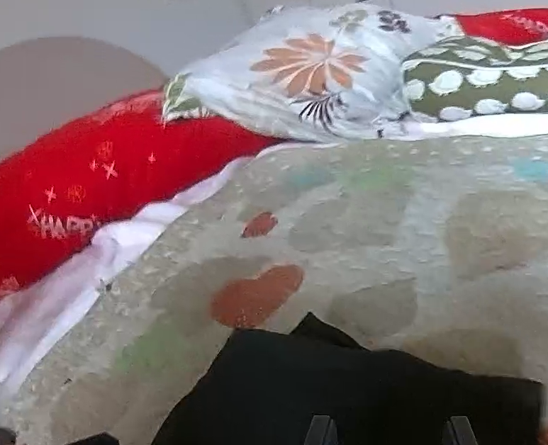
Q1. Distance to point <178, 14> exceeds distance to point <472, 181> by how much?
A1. approx. 1.597 meters

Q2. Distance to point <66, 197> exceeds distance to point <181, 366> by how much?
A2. approx. 0.418 meters

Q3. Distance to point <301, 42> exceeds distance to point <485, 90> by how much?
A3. approx. 0.223 meters

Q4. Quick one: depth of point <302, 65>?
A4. approx. 0.687 meters

